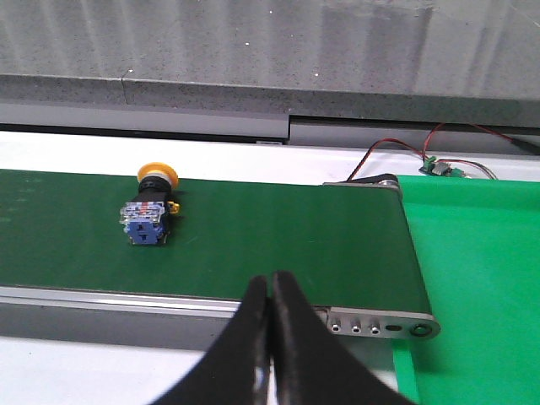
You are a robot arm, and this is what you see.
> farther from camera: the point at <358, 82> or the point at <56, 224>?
Depth comparison of the point at <358, 82> and the point at <56, 224>: the farther is the point at <358, 82>.
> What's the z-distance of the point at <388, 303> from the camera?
Looking through the camera, the point at <388, 303> is about 12.3 in away.
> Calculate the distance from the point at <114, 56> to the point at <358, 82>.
As the crow flies, the point at <114, 56> to the point at <358, 82> is 14.0 in.
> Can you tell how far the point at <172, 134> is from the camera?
The depth of the point at <172, 134> is 24.5 in.
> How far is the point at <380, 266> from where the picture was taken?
Relative to the camera, the point at <380, 266> sits at a depth of 13.4 in.
